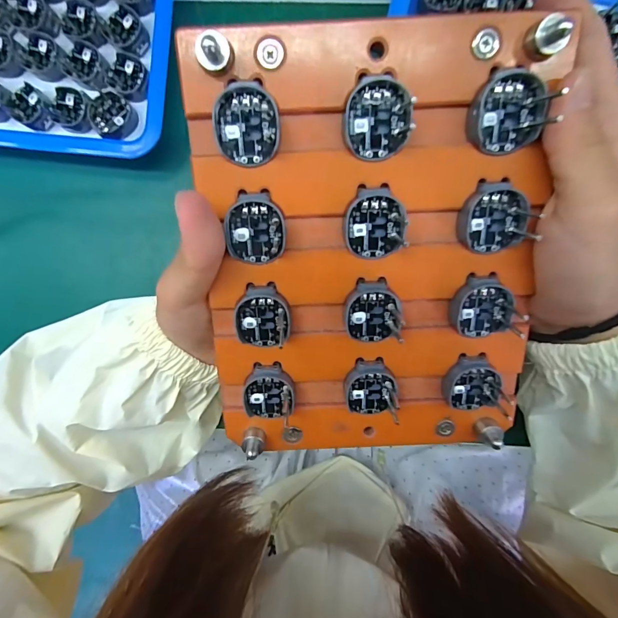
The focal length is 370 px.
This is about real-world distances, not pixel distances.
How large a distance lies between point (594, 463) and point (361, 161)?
20.6 cm

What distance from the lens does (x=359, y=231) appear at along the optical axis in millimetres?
161

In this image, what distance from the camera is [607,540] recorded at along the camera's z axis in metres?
0.24

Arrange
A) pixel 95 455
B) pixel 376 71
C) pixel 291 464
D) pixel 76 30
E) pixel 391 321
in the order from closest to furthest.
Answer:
pixel 376 71
pixel 391 321
pixel 95 455
pixel 76 30
pixel 291 464

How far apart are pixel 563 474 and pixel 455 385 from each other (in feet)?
0.37

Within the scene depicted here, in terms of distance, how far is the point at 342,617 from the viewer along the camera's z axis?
9.31 inches

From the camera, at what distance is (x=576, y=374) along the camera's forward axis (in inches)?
7.36

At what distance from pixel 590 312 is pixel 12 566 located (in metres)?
0.34

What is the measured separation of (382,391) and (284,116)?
132mm

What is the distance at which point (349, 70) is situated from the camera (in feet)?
0.47

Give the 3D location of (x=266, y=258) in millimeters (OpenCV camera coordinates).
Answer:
(-19, -22, 165)

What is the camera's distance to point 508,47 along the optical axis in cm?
14.3

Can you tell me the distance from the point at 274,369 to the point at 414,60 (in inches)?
5.57

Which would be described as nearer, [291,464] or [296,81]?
[296,81]

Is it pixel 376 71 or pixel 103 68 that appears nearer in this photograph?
pixel 376 71

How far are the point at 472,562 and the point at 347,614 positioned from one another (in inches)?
3.37

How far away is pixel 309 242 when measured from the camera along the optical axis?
169mm

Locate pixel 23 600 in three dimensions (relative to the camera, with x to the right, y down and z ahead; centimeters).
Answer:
(-16.6, 17.0, 21.2)

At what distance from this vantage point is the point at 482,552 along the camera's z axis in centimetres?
23.1

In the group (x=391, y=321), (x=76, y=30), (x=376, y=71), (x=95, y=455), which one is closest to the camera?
(x=376, y=71)

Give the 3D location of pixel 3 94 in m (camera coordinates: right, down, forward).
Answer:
(-0.206, -0.144, 0.247)

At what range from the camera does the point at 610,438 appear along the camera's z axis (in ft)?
0.65

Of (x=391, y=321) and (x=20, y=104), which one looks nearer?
(x=391, y=321)
